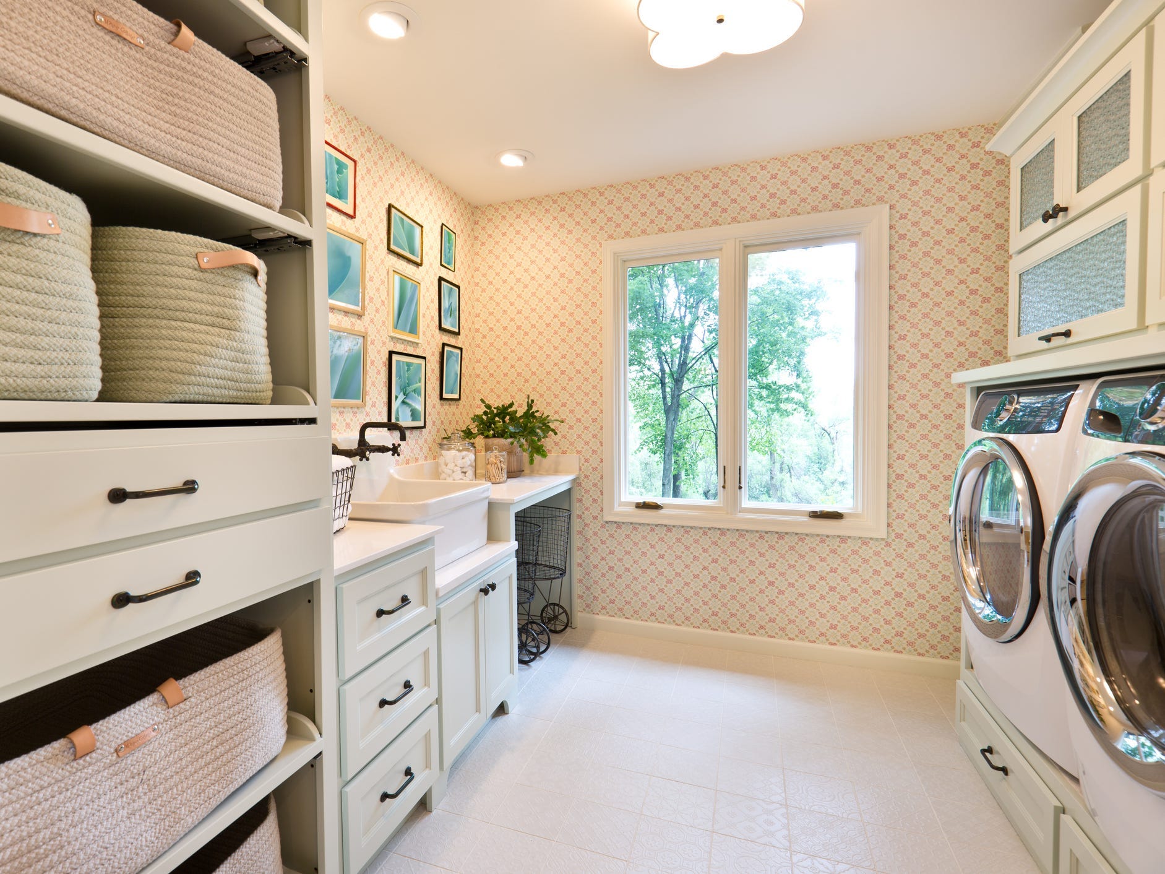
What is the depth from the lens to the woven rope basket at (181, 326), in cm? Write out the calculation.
Edges: (99, 315), (265, 315)
Actual size across the line of sight: about 28.1 cm
Size in pixels = 265 - 99 = 166 px
Focal length: about 530 px
Distance = focal length * actual size / size in pixels = 530 * 28.1 / 166 = 89.7 cm
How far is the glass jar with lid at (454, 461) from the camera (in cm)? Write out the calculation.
Edges: (456, 436), (456, 480)
Actual size across the line of sight: about 21.0 cm
Size in pixels = 480 - 436 = 44 px
Distance = focal length * actual size / size in pixels = 530 * 21.0 / 44 = 253.0 cm
